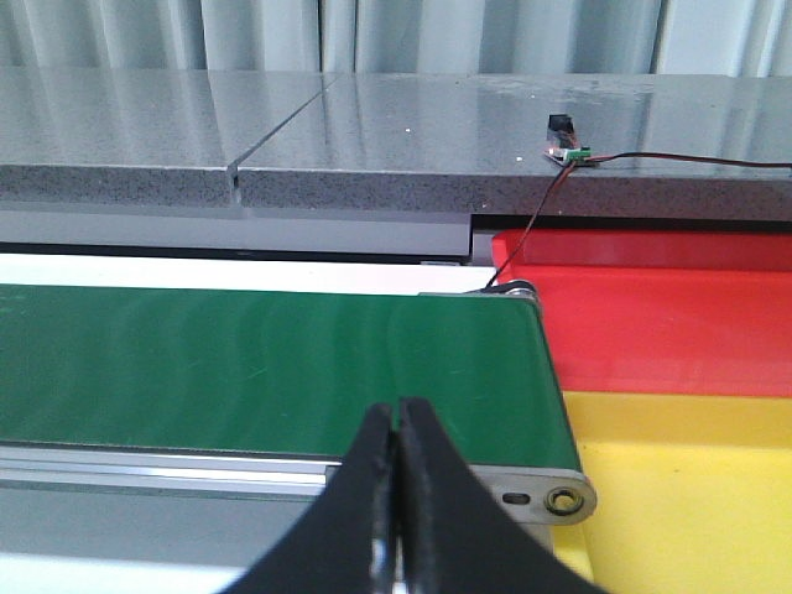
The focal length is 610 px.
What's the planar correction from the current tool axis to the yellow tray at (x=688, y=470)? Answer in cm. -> 16.4 centimeters right / 15.1 centimeters down.
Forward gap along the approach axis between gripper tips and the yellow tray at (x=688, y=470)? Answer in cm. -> ~19.2 centimeters.
